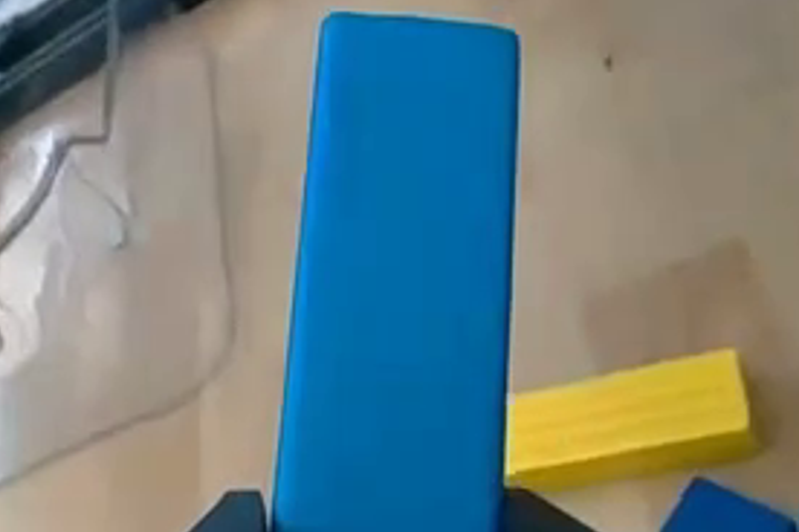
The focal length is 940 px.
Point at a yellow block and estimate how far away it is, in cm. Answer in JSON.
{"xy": [652, 417], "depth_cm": 23.8}
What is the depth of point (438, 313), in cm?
10.3
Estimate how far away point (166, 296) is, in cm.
39.3
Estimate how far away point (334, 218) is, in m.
0.106
